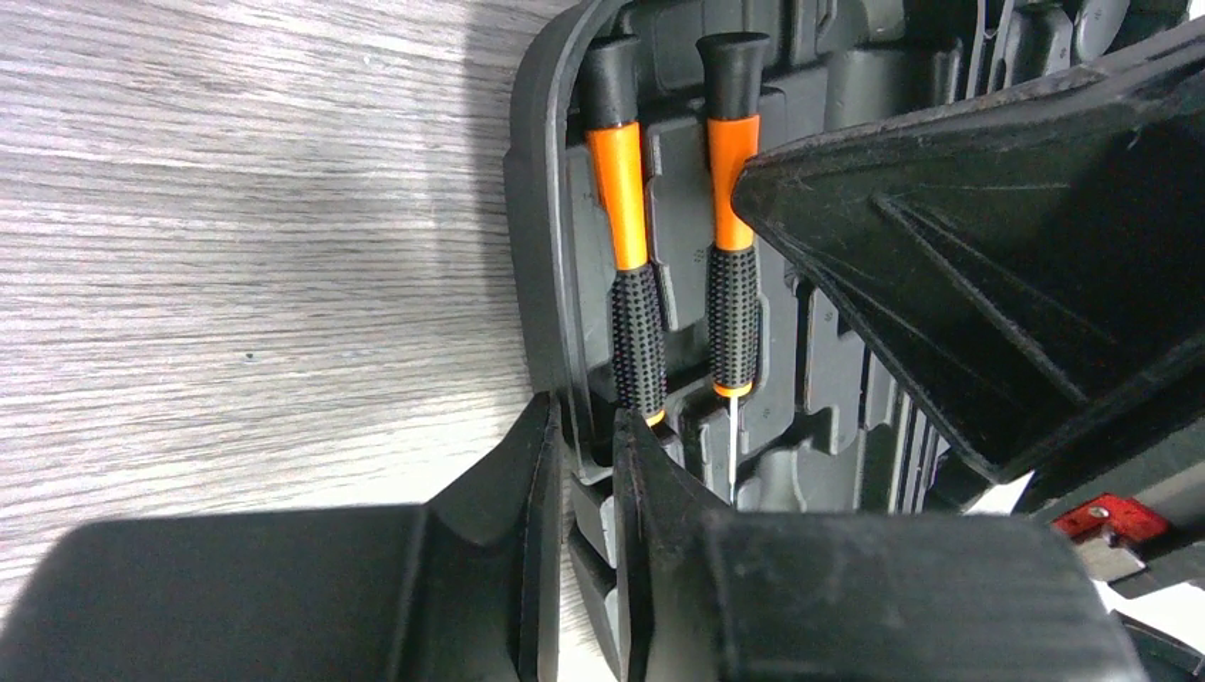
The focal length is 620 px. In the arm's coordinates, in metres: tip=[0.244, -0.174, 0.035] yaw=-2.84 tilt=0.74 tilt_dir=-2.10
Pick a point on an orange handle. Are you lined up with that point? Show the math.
Orange handle: at (729, 134)
Going straight down, the gripper lands at: (589, 417)
Error right in the picture: about 0.034 m
Error up in the picture: about 0.065 m
Picture right, in the arm's axes = (cos(yaw), sin(yaw)) = (cos(-2.84), sin(-2.84)) = (-0.955, -0.297)
Picture up, in the arm's axes = (-sin(yaw), cos(yaw)) = (0.297, -0.955)
Move = error right * picture right + error up * picture up = 0.034 * (-0.955, -0.297) + 0.065 * (0.297, -0.955) = (-0.013, -0.072) m
Goal = tip + move = (0.244, -0.174) + (-0.013, -0.072) = (0.231, -0.246) m
Distance to move = sqrt((-0.013)^2 + (-0.072)^2) = 0.073 m
Lined up (within 0.02 m)? 0.073 >= 0.02, so no
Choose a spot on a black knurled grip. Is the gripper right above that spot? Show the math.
Black knurled grip: at (638, 334)
Going straight down, the gripper lands at: (589, 417)
Error right in the picture: about 0.013 m
Error up in the picture: about 0.019 m
Picture right, in the arm's axes = (cos(yaw), sin(yaw)) = (cos(-2.84), sin(-2.84)) = (-0.955, -0.297)
Picture up, in the arm's axes = (-sin(yaw), cos(yaw)) = (0.297, -0.955)
Move = error right * picture right + error up * picture up = 0.013 * (-0.955, -0.297) + 0.019 * (0.297, -0.955) = (-0.007, -0.022) m
Goal = tip + move = (0.244, -0.174) + (-0.007, -0.022) = (0.237, -0.196) m
Distance to move = sqrt((-0.007)^2 + (-0.022)^2) = 0.023 m
Lined up (within 0.02 m)? 0.023 >= 0.02, so no
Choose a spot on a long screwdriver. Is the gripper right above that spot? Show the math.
Long screwdriver: at (608, 67)
Going straight down, the gripper lands at: (589, 417)
Error right in the picture: about 0.003 m
Error up in the picture: about 0.078 m
Picture right, in the arm's axes = (cos(yaw), sin(yaw)) = (cos(-2.84), sin(-2.84)) = (-0.955, -0.297)
Picture up, in the arm's axes = (-sin(yaw), cos(yaw)) = (0.297, -0.955)
Move = error right * picture right + error up * picture up = 0.003 * (-0.955, -0.297) + 0.078 * (0.297, -0.955) = (0.020, -0.075) m
Goal = tip + move = (0.244, -0.174) + (0.020, -0.075) = (0.264, -0.249) m
Distance to move = sqrt(0.020^2 + (-0.075)^2) = 0.078 m
Lined up (within 0.02 m)? 0.078 >= 0.02, so no
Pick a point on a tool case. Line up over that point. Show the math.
Tool case: at (871, 60)
Going straight down, the gripper lands at: (589, 417)
Error right in the picture: about 0.105 m
Error up in the picture: about 0.082 m
Picture right, in the arm's axes = (cos(yaw), sin(yaw)) = (cos(-2.84), sin(-2.84)) = (-0.955, -0.297)
Picture up, in the arm's axes = (-sin(yaw), cos(yaw)) = (0.297, -0.955)
Move = error right * picture right + error up * picture up = 0.105 * (-0.955, -0.297) + 0.082 * (0.297, -0.955) = (-0.076, -0.109) m
Goal = tip + move = (0.244, -0.174) + (-0.076, -0.109) = (0.168, -0.283) m
Distance to move = sqrt((-0.076)^2 + (-0.109)^2) = 0.133 m
Already lined up (within 0.02 m)? 0.133 >= 0.02, so no
